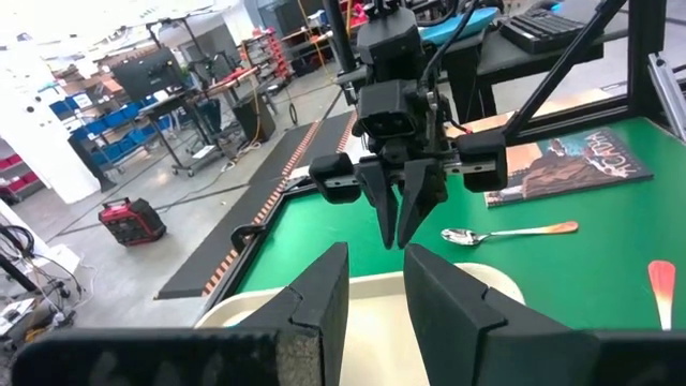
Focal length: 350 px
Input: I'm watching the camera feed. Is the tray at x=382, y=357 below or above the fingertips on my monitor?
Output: Below
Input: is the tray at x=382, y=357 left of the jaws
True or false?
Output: False
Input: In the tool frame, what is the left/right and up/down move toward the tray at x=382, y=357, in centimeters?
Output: 3.7cm right, 30.4cm down
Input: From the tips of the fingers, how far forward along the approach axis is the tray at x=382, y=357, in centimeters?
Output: Approximately 26.5cm
